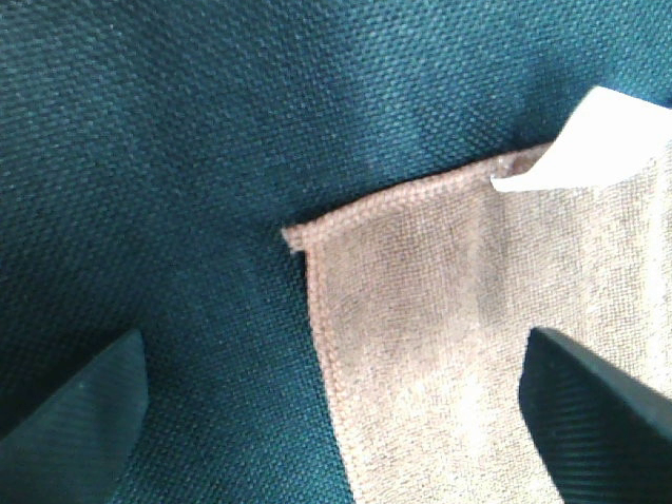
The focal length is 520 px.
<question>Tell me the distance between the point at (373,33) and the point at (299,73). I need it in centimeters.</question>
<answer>1.8</answer>
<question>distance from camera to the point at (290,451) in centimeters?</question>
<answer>13.1</answer>
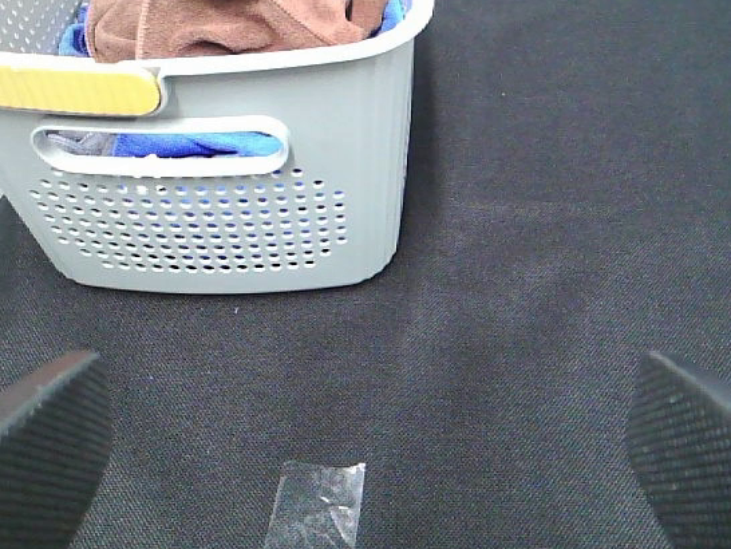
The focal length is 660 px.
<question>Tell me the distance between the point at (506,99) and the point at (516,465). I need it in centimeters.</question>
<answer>30.4</answer>
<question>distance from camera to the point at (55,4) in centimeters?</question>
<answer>46.9</answer>
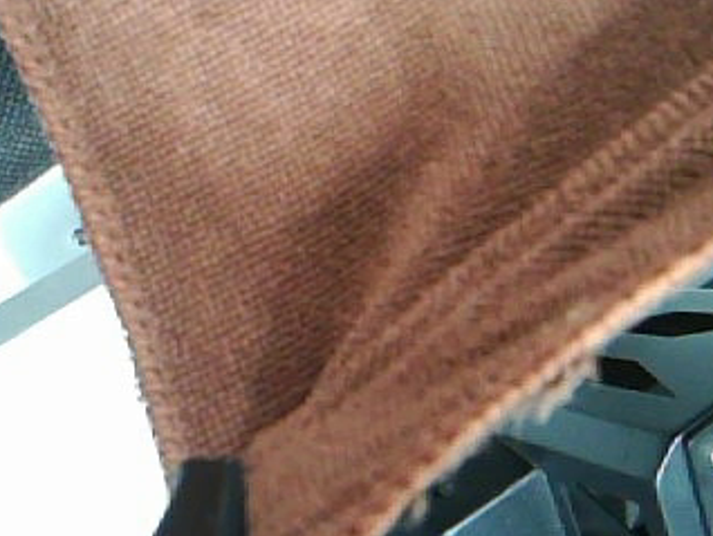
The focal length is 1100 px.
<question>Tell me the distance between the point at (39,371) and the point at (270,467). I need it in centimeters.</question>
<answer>37.5</answer>
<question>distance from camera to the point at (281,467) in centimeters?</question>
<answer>11.0</answer>
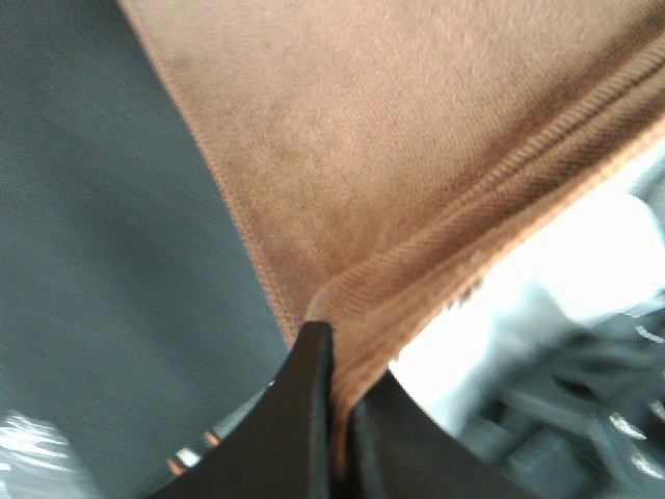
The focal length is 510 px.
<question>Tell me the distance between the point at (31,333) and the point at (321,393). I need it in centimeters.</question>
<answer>25.6</answer>
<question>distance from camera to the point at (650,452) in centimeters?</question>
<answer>35.0</answer>
